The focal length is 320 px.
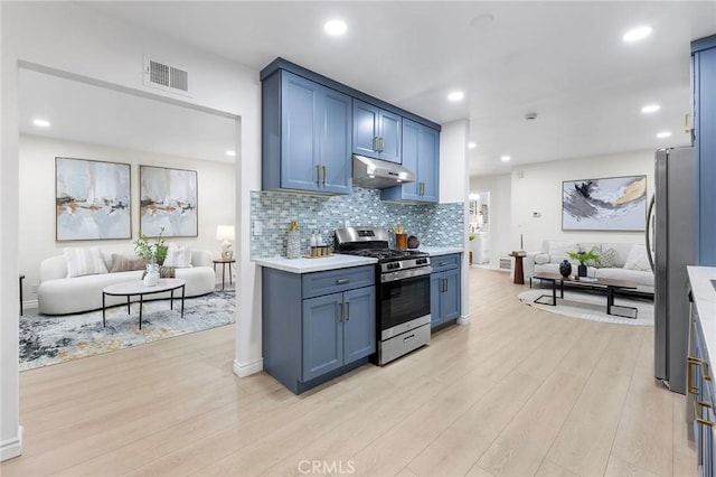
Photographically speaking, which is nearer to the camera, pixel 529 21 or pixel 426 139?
pixel 529 21

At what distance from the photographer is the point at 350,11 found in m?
1.99

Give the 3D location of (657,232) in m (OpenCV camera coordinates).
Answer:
(2.24, -0.05, 2.39)

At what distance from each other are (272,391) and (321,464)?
858mm

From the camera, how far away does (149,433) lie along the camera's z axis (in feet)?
6.16

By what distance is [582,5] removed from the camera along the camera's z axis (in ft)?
6.32

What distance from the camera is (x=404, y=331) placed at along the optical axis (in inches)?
117

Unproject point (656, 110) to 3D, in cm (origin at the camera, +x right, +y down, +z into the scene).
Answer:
(349, -150, 375)

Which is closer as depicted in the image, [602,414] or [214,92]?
[602,414]

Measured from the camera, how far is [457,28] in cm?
216

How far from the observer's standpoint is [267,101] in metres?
2.65

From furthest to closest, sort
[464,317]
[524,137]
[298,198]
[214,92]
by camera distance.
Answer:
[524,137] > [464,317] > [298,198] > [214,92]

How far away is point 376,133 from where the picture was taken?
10.9 feet

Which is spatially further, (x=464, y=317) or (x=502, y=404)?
(x=464, y=317)

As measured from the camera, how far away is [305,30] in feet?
7.16

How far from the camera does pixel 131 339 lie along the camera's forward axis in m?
3.39

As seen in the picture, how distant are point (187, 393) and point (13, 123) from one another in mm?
1936

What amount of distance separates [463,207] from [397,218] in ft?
2.71

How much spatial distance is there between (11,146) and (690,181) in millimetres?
4211

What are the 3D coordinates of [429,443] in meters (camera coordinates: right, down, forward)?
(0.40, 1.14, 1.78)

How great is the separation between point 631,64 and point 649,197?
442 cm

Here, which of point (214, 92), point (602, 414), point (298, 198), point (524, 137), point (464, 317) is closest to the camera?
point (602, 414)

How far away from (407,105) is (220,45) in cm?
196
